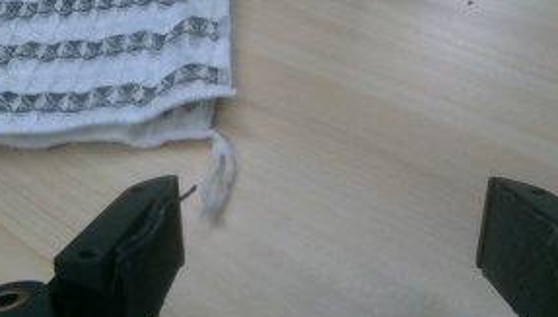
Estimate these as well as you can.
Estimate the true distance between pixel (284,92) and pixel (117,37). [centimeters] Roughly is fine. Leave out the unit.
8

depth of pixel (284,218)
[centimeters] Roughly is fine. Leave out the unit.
14

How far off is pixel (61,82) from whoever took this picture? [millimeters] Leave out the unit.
183

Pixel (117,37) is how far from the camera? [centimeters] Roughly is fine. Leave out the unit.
20

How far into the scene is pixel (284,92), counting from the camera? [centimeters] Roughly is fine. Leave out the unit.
18

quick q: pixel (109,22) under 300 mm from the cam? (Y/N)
Y

